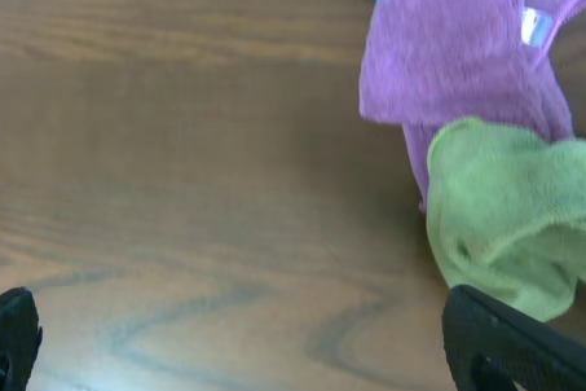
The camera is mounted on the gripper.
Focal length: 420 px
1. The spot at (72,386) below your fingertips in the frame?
Yes
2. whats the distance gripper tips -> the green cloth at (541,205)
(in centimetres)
Roughly 17.7 centimetres
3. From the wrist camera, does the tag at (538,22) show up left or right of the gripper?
Right
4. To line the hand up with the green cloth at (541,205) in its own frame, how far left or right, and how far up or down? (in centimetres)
Right by 14.4 centimetres and down by 2.7 centimetres
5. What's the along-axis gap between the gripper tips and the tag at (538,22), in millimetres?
Roughly 230 millimetres
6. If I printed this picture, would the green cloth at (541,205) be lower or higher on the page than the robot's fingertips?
Higher
